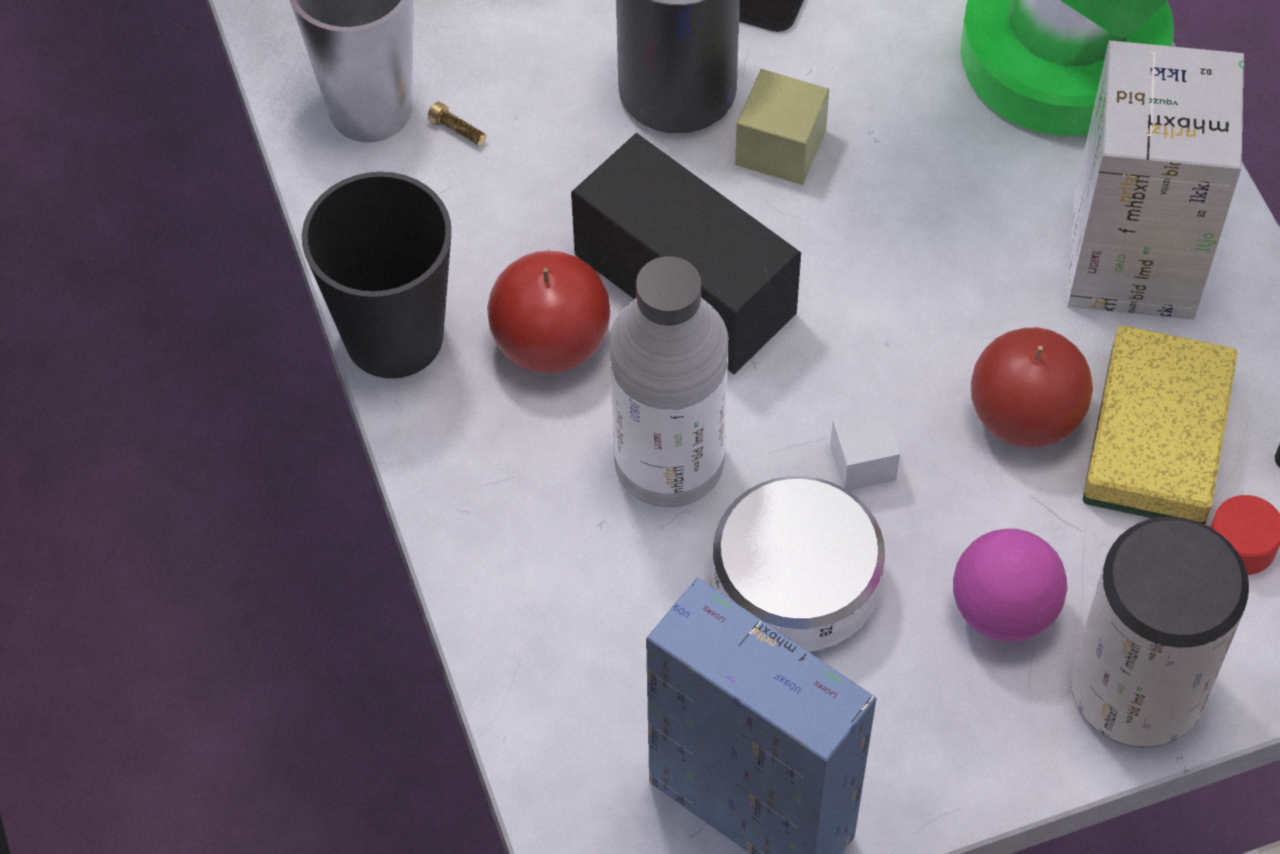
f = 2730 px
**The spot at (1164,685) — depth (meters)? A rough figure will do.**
Around 1.3 m.

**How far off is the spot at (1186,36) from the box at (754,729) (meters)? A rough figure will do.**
Around 1.3 m.

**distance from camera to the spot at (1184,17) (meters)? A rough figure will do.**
Around 2.3 m.

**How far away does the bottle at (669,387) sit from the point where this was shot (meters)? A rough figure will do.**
Around 1.3 m.

